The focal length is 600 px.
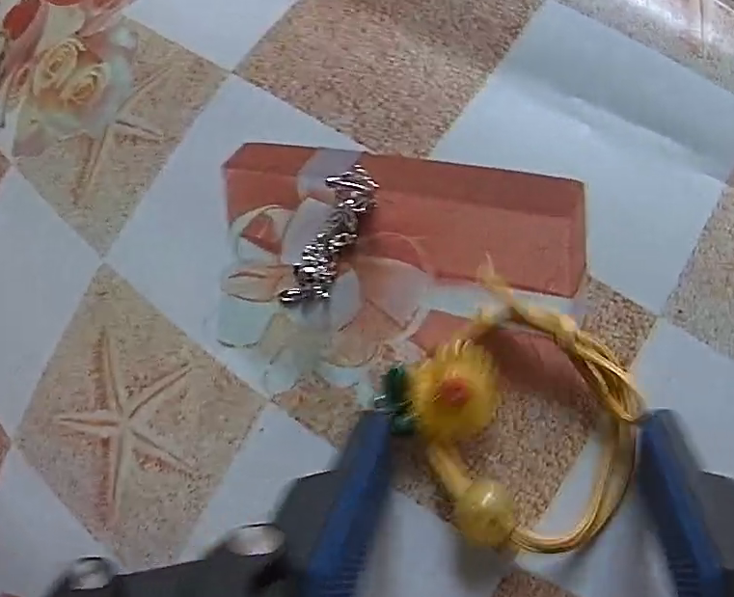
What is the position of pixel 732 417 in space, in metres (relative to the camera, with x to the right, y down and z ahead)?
(0.079, 0.027, 0.111)

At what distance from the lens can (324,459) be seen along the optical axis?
0.133 meters

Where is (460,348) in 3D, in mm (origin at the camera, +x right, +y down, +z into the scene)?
(20, 11, 126)

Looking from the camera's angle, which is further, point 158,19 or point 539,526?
point 158,19

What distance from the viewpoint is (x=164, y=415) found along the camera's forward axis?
0.476ft

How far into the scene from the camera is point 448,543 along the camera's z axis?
0.122 m

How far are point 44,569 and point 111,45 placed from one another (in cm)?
16.6

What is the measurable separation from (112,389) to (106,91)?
0.309 ft

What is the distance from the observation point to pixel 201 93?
0.163 meters

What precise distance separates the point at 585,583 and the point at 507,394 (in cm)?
4.6

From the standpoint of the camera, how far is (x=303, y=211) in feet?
0.481

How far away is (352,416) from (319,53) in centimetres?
9.7

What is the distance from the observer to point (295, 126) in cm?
15.2

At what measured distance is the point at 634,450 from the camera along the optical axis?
0.378 feet

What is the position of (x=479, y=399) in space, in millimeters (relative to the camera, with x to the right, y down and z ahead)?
(23, 21, 119)

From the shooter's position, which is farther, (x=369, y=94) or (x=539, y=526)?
(x=369, y=94)

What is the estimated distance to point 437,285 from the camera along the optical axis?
13.4cm

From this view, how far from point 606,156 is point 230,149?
0.322ft

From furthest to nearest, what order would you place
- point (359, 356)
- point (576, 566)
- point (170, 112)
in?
point (170, 112) > point (359, 356) > point (576, 566)

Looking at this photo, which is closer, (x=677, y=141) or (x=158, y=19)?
(x=677, y=141)

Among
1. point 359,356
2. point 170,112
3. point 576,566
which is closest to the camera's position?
point 576,566

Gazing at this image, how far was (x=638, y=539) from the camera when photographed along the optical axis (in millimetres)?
112

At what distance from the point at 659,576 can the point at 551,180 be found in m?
0.095
